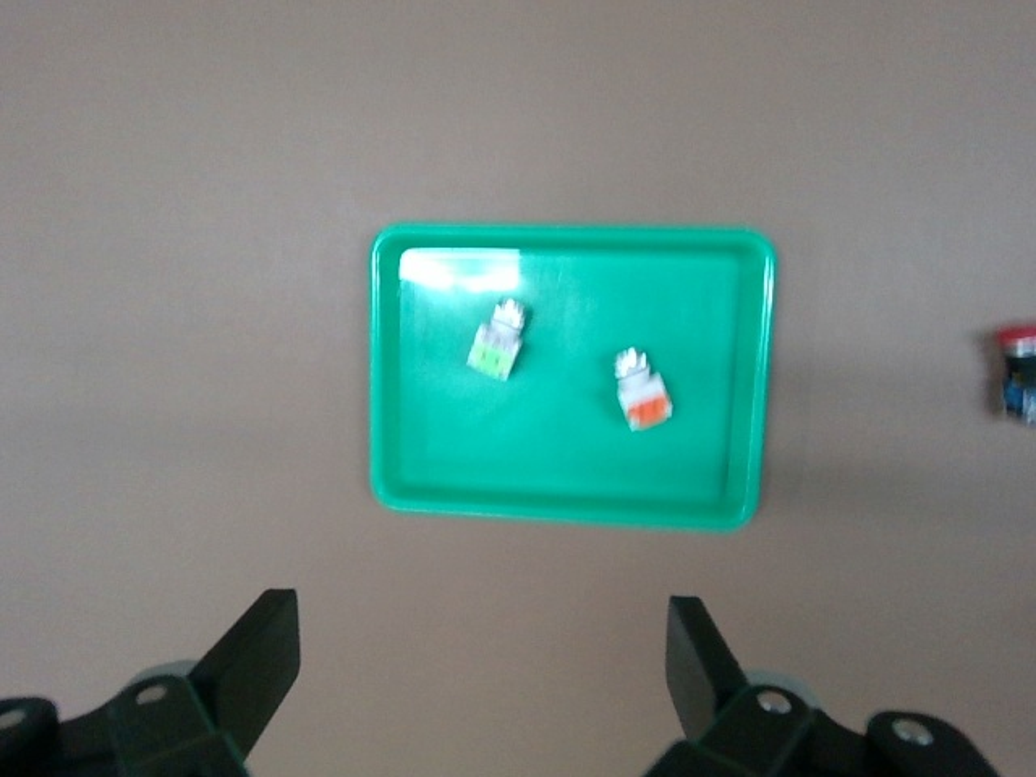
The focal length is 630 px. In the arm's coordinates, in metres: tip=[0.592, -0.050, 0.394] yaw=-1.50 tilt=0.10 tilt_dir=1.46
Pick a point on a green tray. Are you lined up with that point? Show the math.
Green tray: at (538, 444)
Where the gripper would land: (554, 432)
Offset right in the image ≈ -0.015 m
Offset up in the image ≈ -0.010 m
Image right, in the arm's axes = (cos(yaw), sin(yaw)) = (cos(-1.50), sin(-1.50)) = (0.071, -0.997)
Image up, in the arm's axes = (-sin(yaw), cos(yaw)) = (0.997, 0.071)
Move = offset right · image right + offset up · image up = -0.015 · (0.071, -0.997) + (-0.010) · (0.997, 0.071) = (-0.011, 0.014) m
Target = tip + move = (0.592, -0.050) + (-0.011, 0.014) = (0.581, -0.036) m
Distance to move = √((-0.011)² + 0.014²) = 0.018 m
Lined up (within 0.02 m)? 0.018 < 0.02, so yes
